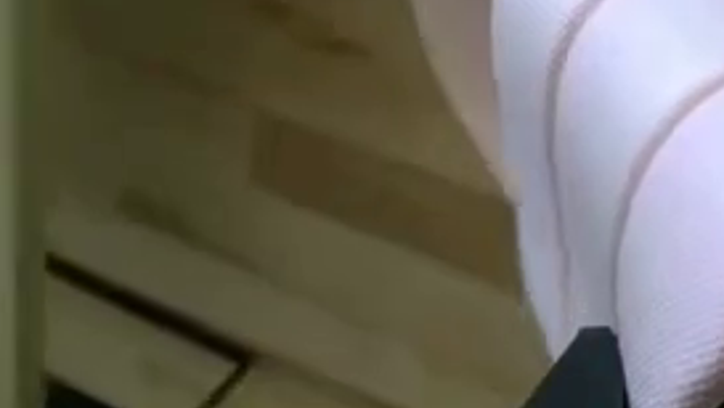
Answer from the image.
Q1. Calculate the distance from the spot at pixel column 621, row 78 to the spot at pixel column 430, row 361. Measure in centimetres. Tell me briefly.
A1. Close to 30.7cm.

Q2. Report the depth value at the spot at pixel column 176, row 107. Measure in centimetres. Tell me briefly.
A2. Depth: 39.3cm.

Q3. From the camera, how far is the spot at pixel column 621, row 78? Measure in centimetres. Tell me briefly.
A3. The camera is 10.2cm from the spot at pixel column 621, row 78.

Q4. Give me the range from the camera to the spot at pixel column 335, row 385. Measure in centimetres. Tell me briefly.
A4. That's 43.0cm.

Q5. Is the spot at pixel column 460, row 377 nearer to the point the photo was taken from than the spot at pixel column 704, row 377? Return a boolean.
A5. False

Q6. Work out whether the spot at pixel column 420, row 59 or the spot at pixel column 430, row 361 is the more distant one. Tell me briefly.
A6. Farther: the spot at pixel column 430, row 361

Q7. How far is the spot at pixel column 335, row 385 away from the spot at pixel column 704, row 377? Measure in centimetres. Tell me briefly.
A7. About 36.6cm.

